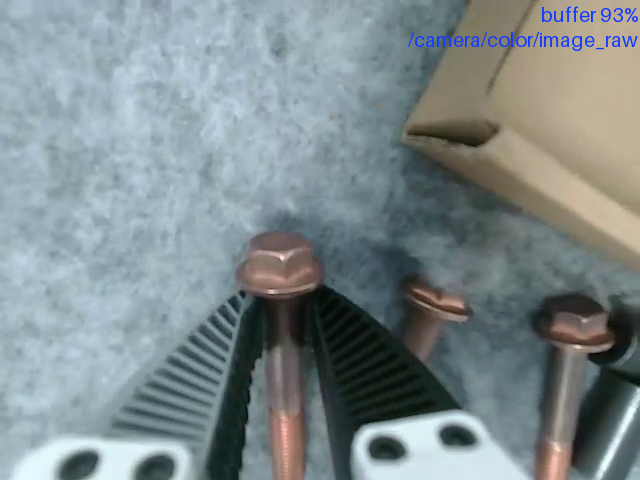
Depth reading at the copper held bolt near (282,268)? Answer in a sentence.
The photo places the copper held bolt near (282,268) at a depth of 4.0 inches.

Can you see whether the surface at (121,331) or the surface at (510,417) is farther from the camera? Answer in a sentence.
Of the surface at (121,331) and the surface at (510,417), the more remote from the camera is the surface at (510,417).

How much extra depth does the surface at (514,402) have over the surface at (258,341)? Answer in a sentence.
From the camera, the surface at (514,402) is more distant than the surface at (258,341) by 0.9 inches.

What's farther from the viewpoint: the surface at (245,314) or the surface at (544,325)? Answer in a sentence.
Comparing the surface at (245,314) with the surface at (544,325), the object at greater depth is the surface at (544,325).

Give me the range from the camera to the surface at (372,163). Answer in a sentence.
The surface at (372,163) sits 4.5 inches from the camera.

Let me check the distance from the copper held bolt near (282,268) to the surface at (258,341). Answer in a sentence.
The 3D distance between the copper held bolt near (282,268) and the surface at (258,341) comes to 0.9 inches.

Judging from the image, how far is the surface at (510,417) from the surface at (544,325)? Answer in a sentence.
From the surface at (510,417) to the surface at (544,325) it is 1.2 inches.

